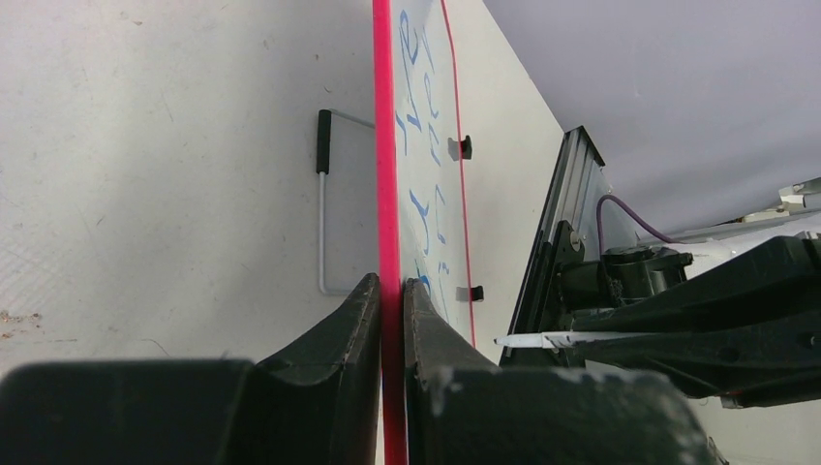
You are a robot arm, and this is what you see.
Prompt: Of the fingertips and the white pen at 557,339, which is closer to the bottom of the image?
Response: the white pen at 557,339

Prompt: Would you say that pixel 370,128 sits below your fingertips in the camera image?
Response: no

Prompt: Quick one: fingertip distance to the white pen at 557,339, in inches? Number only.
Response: 6.3

